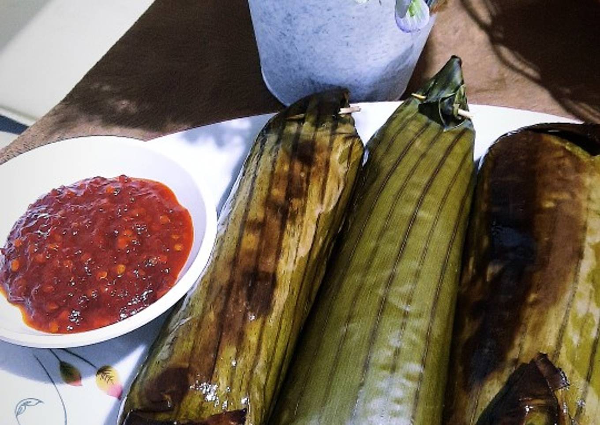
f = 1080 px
- the grilled banana leaf wrap @ column 391, row 273 span across: 0.048 meters
